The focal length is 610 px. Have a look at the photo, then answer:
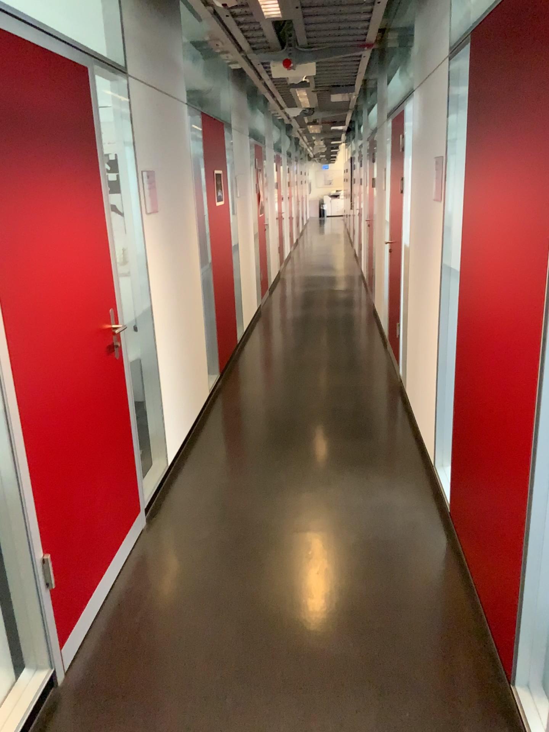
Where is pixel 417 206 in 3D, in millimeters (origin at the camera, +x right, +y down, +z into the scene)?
(897, -946, 3797)

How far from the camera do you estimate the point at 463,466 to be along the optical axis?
2607mm

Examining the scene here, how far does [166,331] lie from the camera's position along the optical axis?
11.6 ft

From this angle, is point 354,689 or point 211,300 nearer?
point 354,689

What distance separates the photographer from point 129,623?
7.78ft

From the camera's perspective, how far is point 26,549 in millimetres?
1920

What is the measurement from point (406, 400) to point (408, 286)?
85 centimetres

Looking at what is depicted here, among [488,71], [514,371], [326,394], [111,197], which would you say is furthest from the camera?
[326,394]

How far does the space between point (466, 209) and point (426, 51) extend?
1.41 m

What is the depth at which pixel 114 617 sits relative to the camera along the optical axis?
2.41m

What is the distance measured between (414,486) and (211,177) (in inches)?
115

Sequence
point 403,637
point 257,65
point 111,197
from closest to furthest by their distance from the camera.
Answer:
point 403,637
point 111,197
point 257,65

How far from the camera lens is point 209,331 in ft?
15.8

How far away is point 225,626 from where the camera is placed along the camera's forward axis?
2340 millimetres

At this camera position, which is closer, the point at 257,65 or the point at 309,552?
the point at 309,552

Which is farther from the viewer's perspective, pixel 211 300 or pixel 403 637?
pixel 211 300

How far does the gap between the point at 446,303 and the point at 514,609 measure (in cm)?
143

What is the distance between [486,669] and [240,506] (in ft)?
4.80

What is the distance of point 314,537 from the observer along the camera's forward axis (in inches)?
114

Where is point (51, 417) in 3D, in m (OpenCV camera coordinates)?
(-0.74, 0.20, 2.05)

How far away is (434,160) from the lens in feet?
10.6

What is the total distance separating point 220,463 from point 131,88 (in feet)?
6.96

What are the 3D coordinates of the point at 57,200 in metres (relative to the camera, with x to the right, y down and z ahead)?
(-0.75, -0.55, 2.12)
